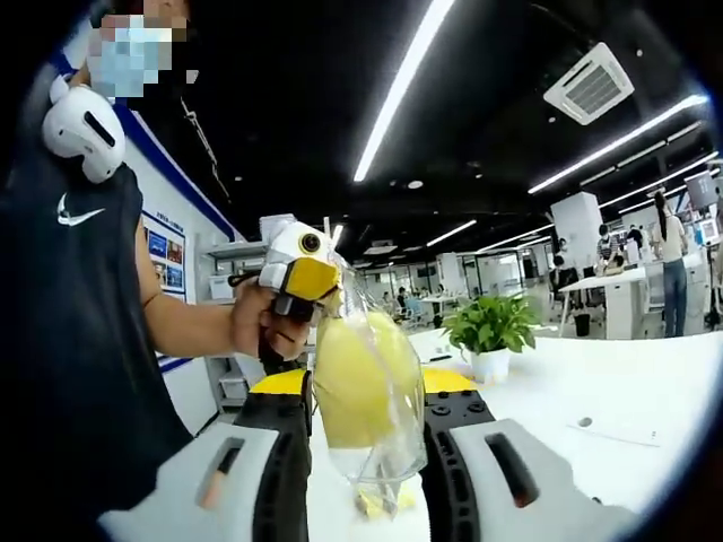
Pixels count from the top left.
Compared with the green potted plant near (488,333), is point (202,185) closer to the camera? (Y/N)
N
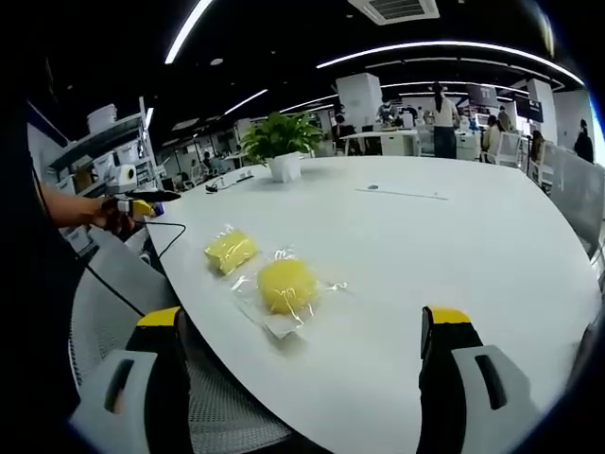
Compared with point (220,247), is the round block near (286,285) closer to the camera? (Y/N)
Y
